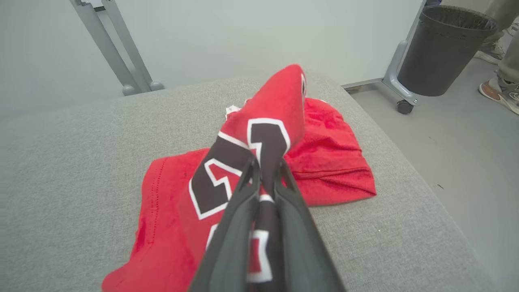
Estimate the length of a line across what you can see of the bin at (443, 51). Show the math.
Physical span ≈ 24.3 cm
Edge pixels: (412, 39), (469, 61)
Span in the image = sqrt((469 - 412)^2 + (61 - 39)^2) = 61 px
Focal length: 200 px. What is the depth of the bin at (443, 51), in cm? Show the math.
Depth = focal length * physical span / span in the image = 200 * 24.3 / 61 = 79.7 cm
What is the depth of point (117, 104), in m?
0.360
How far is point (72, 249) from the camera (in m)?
0.188
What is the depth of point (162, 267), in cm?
15.1
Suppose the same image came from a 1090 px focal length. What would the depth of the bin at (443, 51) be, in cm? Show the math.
Depth = focal length * physical span / span in the image = 1090 * 24.3 / 61 = 434.2 cm
